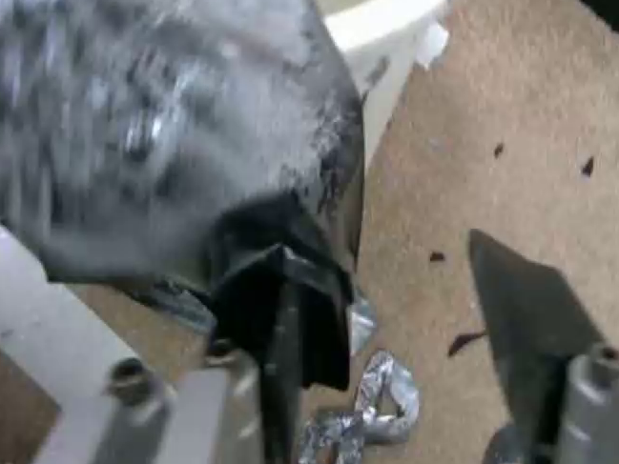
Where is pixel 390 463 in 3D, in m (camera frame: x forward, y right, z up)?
(0.380, 0.069, -0.146)

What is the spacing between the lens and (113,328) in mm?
398

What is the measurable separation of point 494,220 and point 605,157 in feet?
0.53

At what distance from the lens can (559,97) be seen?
50.0 centimetres

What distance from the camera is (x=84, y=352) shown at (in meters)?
0.39

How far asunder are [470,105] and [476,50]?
5.6 cm

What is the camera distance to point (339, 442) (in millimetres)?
384

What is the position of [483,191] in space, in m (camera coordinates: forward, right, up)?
(0.456, 0.178, 0.031)

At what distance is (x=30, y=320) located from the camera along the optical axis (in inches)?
15.58

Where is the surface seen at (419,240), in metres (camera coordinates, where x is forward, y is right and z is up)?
(0.437, 0.106, -0.007)

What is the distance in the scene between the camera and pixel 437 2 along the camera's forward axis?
165 millimetres

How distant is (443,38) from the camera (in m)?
0.50

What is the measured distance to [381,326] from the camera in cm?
41.0

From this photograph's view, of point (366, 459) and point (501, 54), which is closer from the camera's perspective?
point (366, 459)

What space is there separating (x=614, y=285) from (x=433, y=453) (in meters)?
0.23

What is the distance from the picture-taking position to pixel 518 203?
45.5 centimetres

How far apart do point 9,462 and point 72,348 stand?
2.80 inches

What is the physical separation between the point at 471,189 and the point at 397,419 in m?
0.19

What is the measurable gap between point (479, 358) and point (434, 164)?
15.1cm
